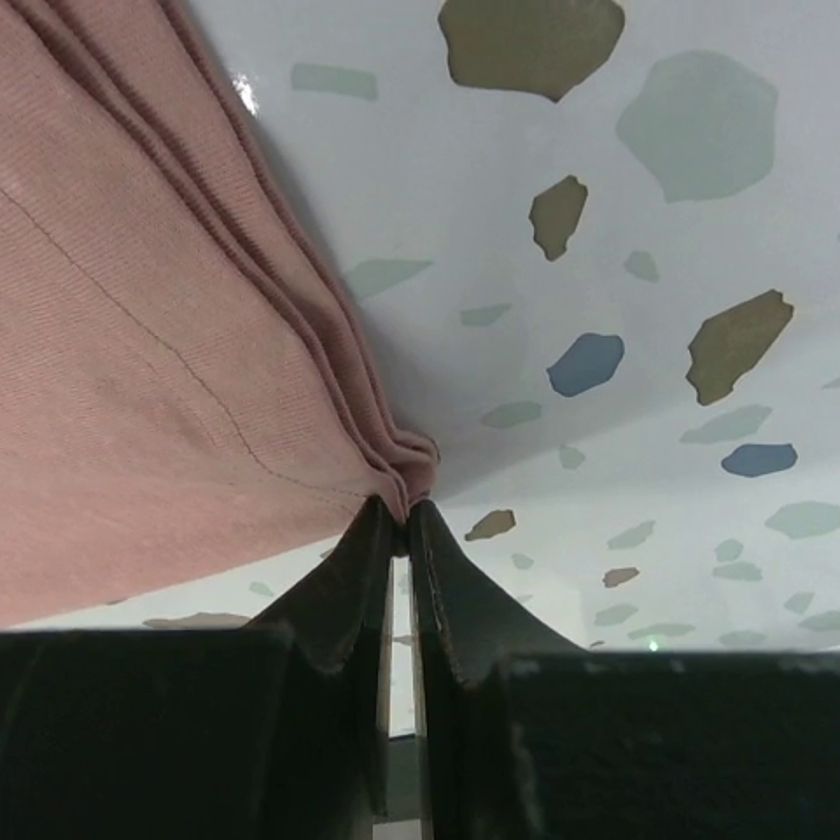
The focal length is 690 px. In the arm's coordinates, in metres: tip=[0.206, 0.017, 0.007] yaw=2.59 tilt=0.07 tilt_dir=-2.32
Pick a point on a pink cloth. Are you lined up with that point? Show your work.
Pink cloth: at (107, 392)
Spot straight below the gripper: (401, 502)
Gap right in the image ≈ -0.051 m
Gap up in the image ≈ 0.039 m
Image right, in the arm's axes = (cos(yaw), sin(yaw)) = (cos(2.59), sin(2.59)) = (-0.852, 0.524)
Image up, in the arm's axes = (-sin(yaw), cos(yaw)) = (-0.524, -0.852)
Move = gap right · image right + gap up · image up = -0.051 · (-0.852, 0.524) + 0.039 · (-0.524, -0.852) = (0.023, -0.060) m
Target = tip + move = (0.206, 0.017) + (0.023, -0.060) = (0.229, -0.043) m
Distance to move = √(0.023² + (-0.060)²) = 0.064 m
Lined up (within 0.02 m)? 0.064 ≥ 0.02, so no
